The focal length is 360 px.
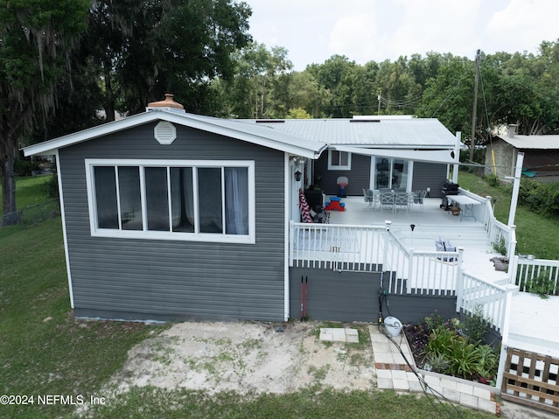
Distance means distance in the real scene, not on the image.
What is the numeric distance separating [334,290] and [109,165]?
4797 mm

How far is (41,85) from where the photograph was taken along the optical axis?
13.0 m

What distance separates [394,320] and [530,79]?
3037cm

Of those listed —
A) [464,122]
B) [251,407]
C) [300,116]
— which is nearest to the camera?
[251,407]

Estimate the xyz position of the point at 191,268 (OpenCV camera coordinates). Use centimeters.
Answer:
(-168, 113, 695)

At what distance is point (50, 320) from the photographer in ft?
24.2

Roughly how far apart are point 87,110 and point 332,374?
1810cm

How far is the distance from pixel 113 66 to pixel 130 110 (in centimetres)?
319

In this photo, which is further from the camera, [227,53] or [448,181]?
[227,53]

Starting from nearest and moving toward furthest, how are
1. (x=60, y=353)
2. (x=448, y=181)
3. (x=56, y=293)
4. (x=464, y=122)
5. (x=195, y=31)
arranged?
(x=60, y=353) < (x=56, y=293) < (x=448, y=181) < (x=195, y=31) < (x=464, y=122)

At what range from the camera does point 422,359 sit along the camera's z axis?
5.74 metres

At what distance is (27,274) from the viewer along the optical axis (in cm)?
981

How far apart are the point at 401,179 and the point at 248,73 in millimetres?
31110

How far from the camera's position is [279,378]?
18.0 feet

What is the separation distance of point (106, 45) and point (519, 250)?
1987cm

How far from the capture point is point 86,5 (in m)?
13.7

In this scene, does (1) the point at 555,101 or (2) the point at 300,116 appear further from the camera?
(2) the point at 300,116

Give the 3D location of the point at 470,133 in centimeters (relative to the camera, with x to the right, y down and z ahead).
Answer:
(1468, -586, 2810)

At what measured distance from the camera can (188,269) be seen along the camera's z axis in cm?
696

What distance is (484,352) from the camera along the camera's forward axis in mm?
5480

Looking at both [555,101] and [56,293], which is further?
[555,101]

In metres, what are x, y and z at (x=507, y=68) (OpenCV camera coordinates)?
(26.35, -16.26, 42.12)

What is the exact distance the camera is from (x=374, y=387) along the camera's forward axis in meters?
5.19
